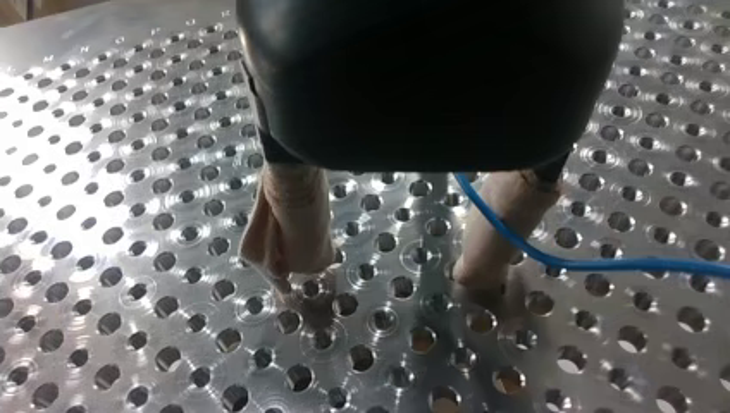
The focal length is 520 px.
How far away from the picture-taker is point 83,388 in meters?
0.168

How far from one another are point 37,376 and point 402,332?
0.121 m

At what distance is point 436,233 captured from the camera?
19.1 cm

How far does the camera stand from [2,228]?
21.5cm

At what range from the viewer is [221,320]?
17.8cm

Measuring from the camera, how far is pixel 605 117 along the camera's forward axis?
21.6 cm

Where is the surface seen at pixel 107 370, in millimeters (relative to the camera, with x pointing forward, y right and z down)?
(171, -86, 48)

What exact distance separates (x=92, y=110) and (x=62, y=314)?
0.115 metres

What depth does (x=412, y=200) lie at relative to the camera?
200 millimetres

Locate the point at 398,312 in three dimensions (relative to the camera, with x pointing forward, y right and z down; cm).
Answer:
(17.1, 0.9, 2.9)

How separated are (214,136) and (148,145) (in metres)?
0.030

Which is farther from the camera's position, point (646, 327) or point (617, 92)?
point (617, 92)

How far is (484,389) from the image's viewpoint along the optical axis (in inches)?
6.04

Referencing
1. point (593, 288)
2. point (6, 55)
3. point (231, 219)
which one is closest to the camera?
point (593, 288)

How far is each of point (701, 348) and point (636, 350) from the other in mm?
19

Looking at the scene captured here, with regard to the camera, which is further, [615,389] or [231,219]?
[231,219]

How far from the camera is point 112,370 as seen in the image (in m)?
0.171

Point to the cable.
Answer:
(551,260)
